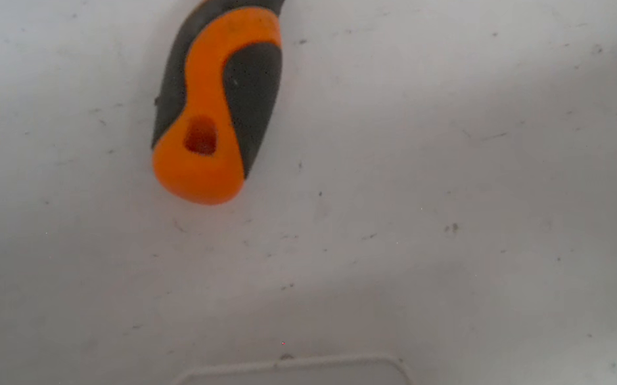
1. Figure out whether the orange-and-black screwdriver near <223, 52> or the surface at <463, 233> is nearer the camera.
Of the surface at <463, 233> and the orange-and-black screwdriver near <223, 52>, the camera is closer to the orange-and-black screwdriver near <223, 52>.
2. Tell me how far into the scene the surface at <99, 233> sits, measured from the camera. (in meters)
From where the picture was taken, the surface at <99, 233> is about 0.103 meters away.
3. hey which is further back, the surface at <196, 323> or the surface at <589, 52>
Ranking the surface at <196, 323> and the surface at <589, 52> by depth, the farther comes out as the surface at <589, 52>.
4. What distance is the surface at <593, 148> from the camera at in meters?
The surface at <593, 148> has a depth from the camera of 0.135 meters.
